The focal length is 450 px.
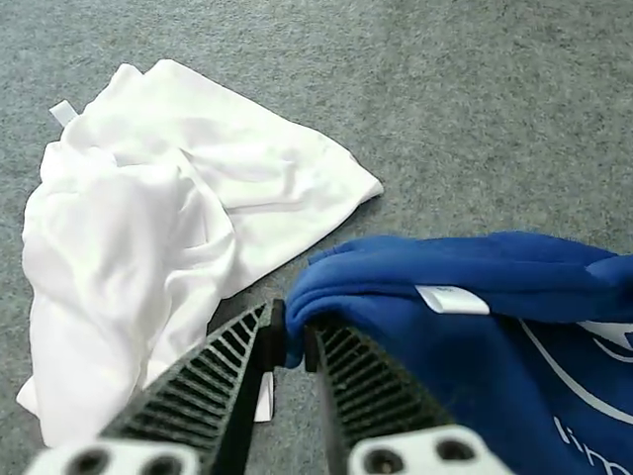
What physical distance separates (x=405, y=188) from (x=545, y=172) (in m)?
0.087

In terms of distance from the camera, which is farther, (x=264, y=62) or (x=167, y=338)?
(x=264, y=62)

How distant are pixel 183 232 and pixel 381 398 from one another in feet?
0.645

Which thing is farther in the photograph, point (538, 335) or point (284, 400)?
point (284, 400)

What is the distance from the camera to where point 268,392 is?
0.809ft

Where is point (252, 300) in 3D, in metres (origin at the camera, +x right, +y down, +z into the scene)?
(-0.032, 0.041, 0.272)

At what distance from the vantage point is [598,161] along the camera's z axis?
0.283 m

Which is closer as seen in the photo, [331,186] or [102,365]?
[102,365]

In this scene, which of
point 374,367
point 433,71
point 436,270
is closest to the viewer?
point 374,367

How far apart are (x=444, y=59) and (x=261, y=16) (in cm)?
14.9

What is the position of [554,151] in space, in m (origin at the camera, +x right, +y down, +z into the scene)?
(0.159, -0.052, 0.289)

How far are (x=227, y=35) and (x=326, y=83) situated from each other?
3.80 inches

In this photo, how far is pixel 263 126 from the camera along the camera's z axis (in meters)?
0.315

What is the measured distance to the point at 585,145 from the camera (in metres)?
0.288

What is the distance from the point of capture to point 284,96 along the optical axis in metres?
0.329

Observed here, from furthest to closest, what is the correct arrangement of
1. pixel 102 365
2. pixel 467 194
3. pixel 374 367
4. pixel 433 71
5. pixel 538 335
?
pixel 433 71, pixel 467 194, pixel 102 365, pixel 538 335, pixel 374 367

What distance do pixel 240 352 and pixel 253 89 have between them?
0.264 metres

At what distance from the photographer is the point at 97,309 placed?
22.8 centimetres

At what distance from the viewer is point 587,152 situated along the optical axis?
0.938 feet

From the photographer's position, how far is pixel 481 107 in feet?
1.007

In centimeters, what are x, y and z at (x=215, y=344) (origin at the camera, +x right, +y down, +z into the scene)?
(-2.2, 2.7, 11.0)

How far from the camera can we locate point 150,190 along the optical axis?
0.811 feet

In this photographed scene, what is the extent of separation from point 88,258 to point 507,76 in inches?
11.51
